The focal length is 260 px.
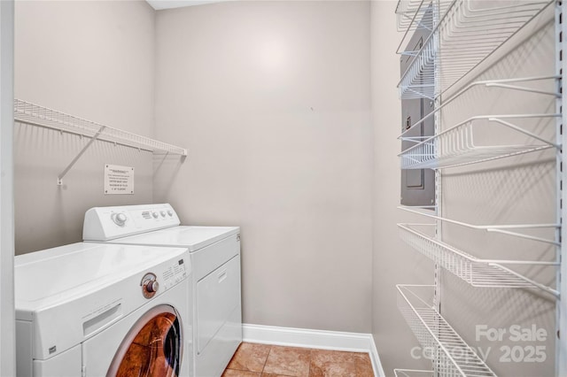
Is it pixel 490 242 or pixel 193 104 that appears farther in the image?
pixel 193 104

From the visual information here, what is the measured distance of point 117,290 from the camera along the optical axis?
84 cm

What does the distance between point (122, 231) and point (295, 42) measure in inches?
71.9

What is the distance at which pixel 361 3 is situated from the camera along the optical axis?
75.7 inches

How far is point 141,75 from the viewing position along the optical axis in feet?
6.76

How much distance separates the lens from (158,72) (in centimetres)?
221

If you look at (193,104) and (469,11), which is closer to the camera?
(469,11)

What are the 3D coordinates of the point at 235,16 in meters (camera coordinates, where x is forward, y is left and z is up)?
(2.10, 0.39, 1.41)

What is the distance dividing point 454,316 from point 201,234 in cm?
134

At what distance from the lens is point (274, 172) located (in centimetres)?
204

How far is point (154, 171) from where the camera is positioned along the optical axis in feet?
7.25

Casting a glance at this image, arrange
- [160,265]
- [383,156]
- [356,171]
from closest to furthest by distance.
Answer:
[160,265] < [383,156] < [356,171]

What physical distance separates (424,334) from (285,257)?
1.32 m

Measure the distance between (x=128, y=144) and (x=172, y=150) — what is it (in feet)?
0.99

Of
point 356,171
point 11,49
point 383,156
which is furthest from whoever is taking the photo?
point 356,171

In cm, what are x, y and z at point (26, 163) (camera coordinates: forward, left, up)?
(129, 129, 13)

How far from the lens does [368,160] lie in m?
1.94

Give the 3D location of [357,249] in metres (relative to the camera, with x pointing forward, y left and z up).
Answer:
(1.95, -0.56, -0.46)

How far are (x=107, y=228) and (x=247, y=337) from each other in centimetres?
132

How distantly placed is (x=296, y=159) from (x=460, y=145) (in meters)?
1.35

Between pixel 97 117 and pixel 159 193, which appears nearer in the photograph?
pixel 97 117

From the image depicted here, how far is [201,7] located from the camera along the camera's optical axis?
2.14 metres

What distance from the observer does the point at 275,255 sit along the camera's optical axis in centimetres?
204
